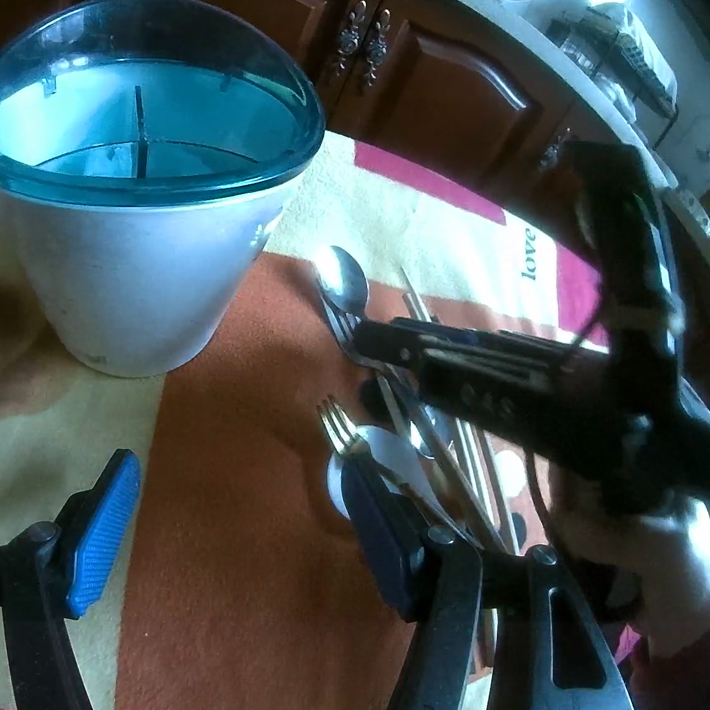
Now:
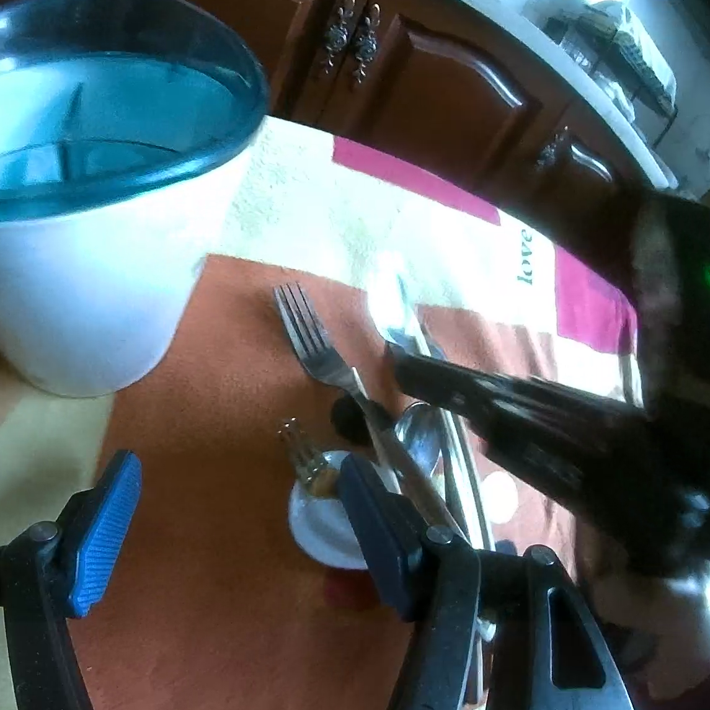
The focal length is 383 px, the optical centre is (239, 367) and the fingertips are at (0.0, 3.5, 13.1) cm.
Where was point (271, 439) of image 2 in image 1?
[310, 415]
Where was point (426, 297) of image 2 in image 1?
[438, 290]
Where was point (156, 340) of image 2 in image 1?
[207, 326]
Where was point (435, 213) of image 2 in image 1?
[445, 213]
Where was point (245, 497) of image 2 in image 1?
[287, 467]
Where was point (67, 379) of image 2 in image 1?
[123, 360]
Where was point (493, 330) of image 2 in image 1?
[499, 321]
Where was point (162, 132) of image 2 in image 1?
[216, 137]
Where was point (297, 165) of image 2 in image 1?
[322, 168]
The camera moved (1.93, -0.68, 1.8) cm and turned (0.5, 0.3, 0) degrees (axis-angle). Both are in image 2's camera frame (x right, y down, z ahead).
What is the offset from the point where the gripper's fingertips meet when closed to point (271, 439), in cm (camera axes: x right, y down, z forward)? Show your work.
Same point in image 1: (310, 415)
Lens distortion: small
With the camera's turn undone = (310, 415) rotated by (-0.5, -0.3, 0) degrees = (308, 418)
Shift in x = 308 - 271 = 37 px
Pixels from centre = 308 - 239 = 69 px
Depth = (focal length × move right - pixels from centre × move ahead) / shift = (383 × 1.93 - 69 × 1.8) / 37 = (739.19 - 124.2) / 37 = 614.99 / 37 = 16.6 cm
Right of the camera = (x - centre x) × depth / focal length = (271 - 239) × 16.6 / 383 = 1.4 cm
Down from the camera = (y - centre y) × depth / focal length = (439 - 367) × 16.6 / 383 = 3.1 cm
Offset = (right, down, depth) - fingertips = (1.4, 3.1, 16.6) - (0.0, 3.5, 13.1) = (1.4, -0.4, 3.5) cm
Is that point where the fingertips would close? no
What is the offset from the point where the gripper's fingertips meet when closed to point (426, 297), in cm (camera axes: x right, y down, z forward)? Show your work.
Same point in image 1: (438, 290)
Lens distortion: too large to triangulate
Estimated depth ≈ 23.4 cm
Right of the camera ≈ 12.6 cm
Down from the camera ≈ -4.7 cm
Offset = (right, down, depth) - fingertips = (12.6, -4.7, 23.4) - (0.0, 3.5, 13.1) = (12.6, -8.2, 10.3) cm
Is that point where the fingertips would close? no
